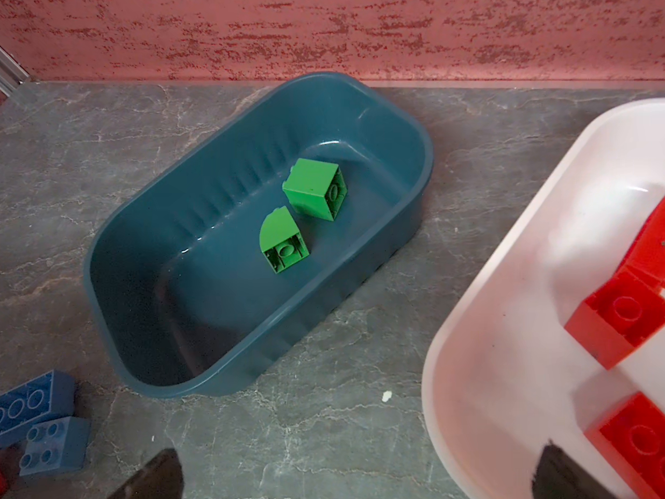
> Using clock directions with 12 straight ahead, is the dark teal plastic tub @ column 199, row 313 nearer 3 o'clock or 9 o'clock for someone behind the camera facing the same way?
9 o'clock
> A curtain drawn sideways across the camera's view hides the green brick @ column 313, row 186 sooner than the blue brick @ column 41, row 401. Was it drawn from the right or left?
right
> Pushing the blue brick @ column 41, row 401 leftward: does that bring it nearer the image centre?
no
